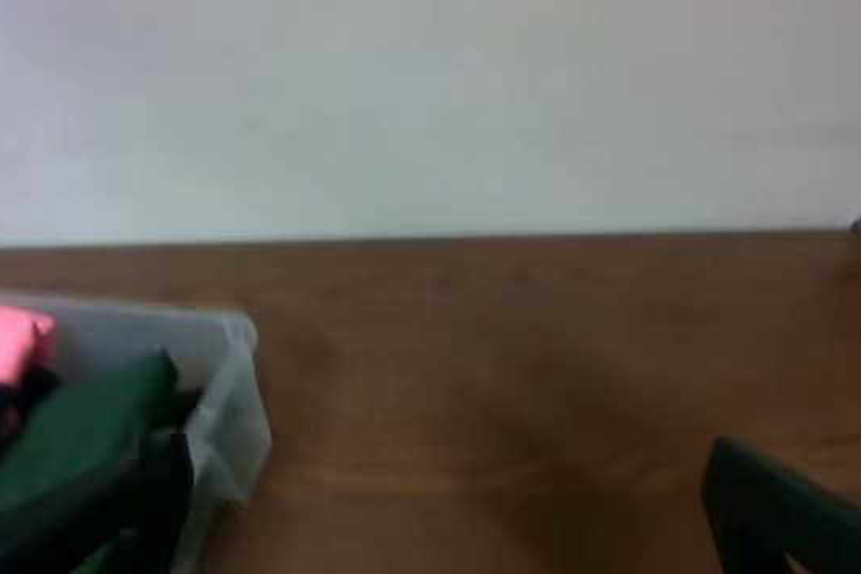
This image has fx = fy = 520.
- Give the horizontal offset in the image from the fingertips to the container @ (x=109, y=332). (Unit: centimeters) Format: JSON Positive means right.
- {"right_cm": -28.8}
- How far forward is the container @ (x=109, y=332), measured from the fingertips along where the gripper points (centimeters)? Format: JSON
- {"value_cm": 30.5}
